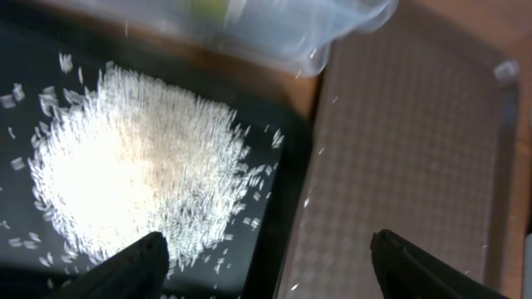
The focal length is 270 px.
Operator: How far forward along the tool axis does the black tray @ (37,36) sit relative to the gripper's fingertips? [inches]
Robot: 5.5
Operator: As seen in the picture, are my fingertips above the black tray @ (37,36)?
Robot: No.
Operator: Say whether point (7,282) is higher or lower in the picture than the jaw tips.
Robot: Lower.
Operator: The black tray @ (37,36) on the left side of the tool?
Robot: Yes.
